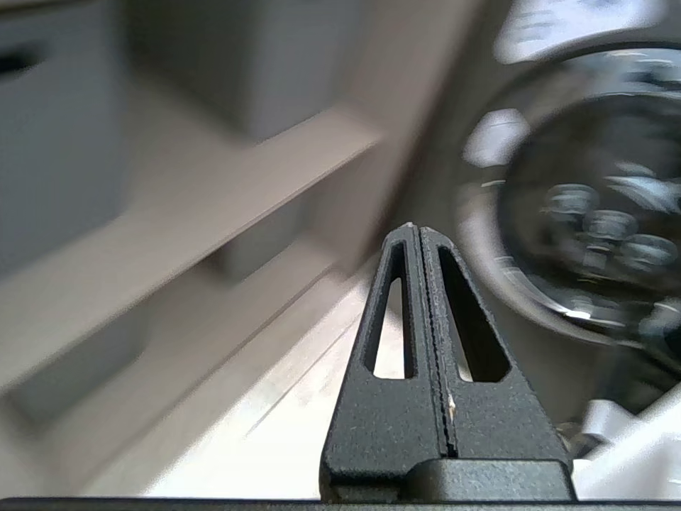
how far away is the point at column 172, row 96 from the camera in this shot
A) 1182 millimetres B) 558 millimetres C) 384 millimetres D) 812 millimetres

D

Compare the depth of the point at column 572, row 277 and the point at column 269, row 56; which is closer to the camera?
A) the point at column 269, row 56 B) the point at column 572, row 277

A

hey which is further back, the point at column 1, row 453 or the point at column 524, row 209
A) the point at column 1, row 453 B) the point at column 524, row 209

B

